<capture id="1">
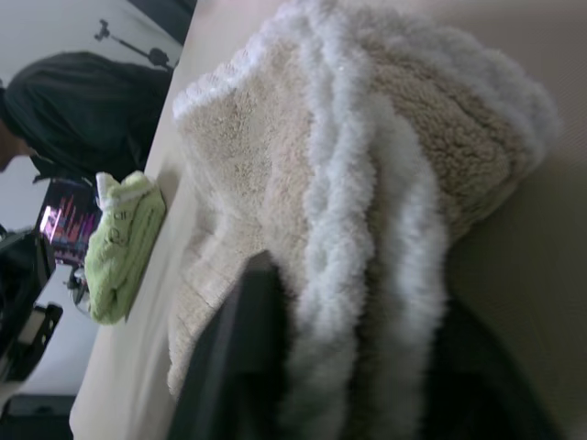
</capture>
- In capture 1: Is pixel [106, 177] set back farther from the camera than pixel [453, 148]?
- yes
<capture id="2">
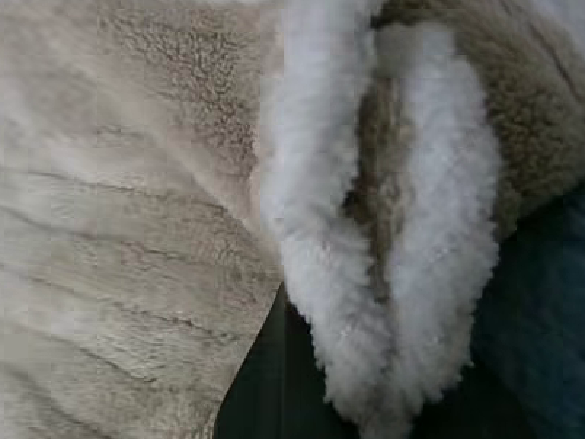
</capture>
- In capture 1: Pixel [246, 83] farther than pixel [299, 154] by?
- The gap is 0.026 m.
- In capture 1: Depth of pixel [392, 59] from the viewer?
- The camera is 0.069 m from pixel [392, 59].
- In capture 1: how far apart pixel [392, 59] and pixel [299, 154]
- approx 0.026 m
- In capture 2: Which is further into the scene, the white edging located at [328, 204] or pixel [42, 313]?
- That's pixel [42, 313].
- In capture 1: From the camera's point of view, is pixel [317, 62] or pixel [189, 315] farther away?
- My answer is pixel [189, 315].
